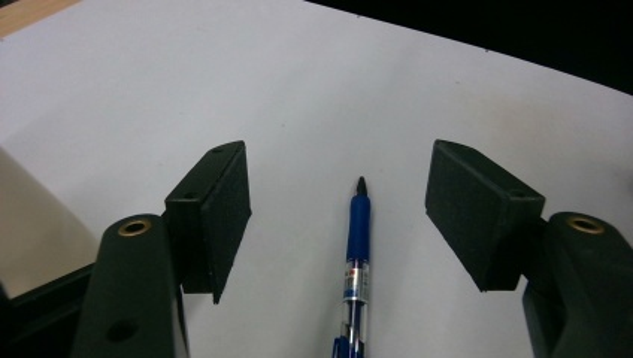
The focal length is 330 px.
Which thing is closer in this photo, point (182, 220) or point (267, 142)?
point (182, 220)

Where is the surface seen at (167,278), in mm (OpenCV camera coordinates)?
(-27, 18, 58)

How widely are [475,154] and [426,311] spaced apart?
0.293 feet

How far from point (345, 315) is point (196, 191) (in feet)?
0.333

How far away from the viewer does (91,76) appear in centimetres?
25.3

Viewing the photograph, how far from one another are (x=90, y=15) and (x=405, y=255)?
0.356m

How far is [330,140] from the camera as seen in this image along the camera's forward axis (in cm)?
21.6

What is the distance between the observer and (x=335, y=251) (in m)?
0.169

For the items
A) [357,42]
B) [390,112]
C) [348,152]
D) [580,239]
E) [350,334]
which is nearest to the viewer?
[580,239]

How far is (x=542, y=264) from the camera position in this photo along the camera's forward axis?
2.83 inches

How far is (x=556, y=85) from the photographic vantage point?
0.843ft

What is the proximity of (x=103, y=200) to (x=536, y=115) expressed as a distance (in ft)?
0.963

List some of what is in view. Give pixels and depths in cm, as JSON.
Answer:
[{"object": "blue pen", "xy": [357, 246], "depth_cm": 16.4}]

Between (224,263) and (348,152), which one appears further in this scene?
(348,152)

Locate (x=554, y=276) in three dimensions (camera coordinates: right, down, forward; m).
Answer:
(0.048, 0.020, 0.065)

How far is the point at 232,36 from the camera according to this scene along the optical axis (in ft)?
0.949

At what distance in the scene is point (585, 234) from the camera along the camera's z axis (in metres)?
0.068

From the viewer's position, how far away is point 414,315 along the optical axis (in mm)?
150
